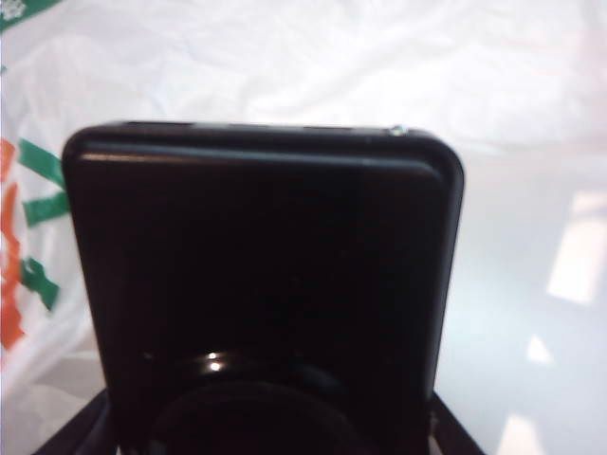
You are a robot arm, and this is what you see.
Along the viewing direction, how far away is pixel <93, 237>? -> Approximately 7.8 centimetres.
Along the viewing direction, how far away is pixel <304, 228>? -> Approximately 7.3 centimetres.
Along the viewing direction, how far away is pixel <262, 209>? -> Approximately 7.3 centimetres.
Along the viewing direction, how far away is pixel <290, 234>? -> Approximately 7.4 centimetres.
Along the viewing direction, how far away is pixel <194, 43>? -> Approximately 27.9 centimetres.
